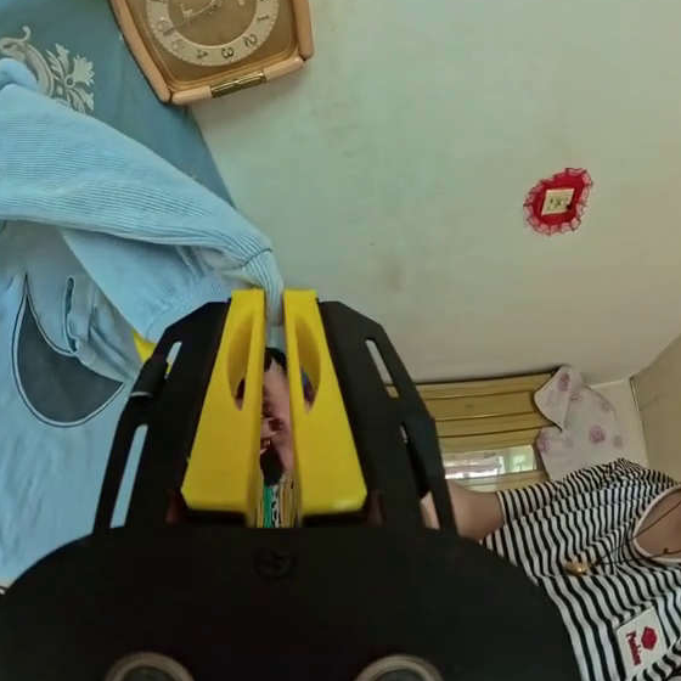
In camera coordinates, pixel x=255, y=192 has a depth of 84.4cm.
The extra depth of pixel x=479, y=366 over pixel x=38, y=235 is 166.8cm.
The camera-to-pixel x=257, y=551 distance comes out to 5.1cm.
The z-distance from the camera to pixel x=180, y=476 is 6.3cm.
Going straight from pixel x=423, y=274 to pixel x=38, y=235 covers 112.8cm.
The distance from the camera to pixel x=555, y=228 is 98.8cm.
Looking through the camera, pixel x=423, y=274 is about 119.5cm away.
